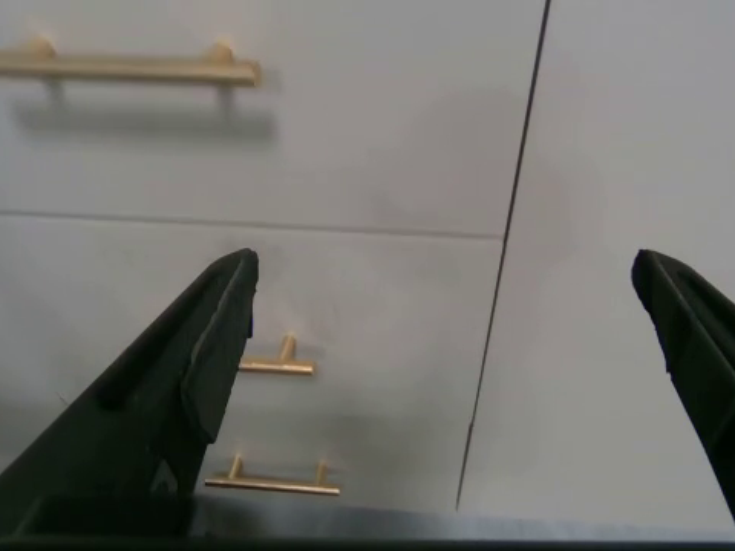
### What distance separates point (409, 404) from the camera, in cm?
40.7 cm

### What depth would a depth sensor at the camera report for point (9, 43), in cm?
23.6 cm

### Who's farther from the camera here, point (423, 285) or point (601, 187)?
point (423, 285)

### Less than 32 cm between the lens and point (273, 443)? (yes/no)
no

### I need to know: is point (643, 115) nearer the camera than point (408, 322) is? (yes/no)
yes

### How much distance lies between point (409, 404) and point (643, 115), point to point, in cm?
27.6 cm

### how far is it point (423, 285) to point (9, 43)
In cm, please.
23.4 cm

